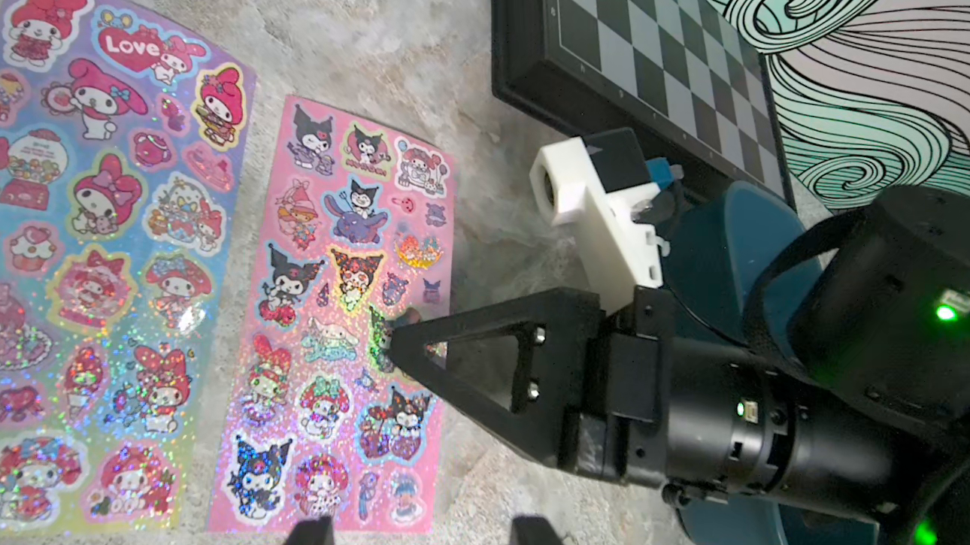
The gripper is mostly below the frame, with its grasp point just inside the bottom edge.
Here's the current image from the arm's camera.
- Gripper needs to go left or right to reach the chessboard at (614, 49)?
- right
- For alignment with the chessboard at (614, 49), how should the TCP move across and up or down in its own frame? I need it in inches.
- right 5 in, then up 2 in
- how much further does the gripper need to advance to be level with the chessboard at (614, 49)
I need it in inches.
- 12 in
